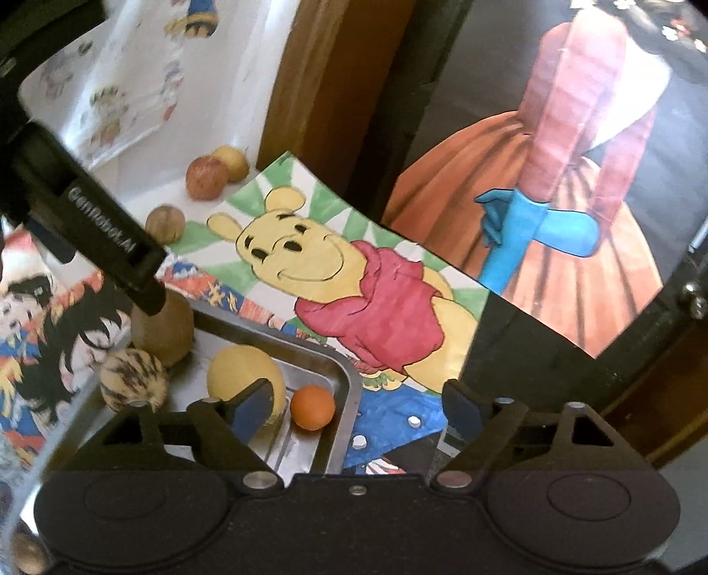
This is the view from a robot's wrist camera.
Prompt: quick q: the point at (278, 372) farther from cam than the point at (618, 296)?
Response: no

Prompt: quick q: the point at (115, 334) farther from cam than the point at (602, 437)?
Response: yes

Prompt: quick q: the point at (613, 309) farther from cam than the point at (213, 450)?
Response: yes

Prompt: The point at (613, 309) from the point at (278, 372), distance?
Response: 66.7 centimetres

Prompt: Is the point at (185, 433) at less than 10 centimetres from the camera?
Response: yes

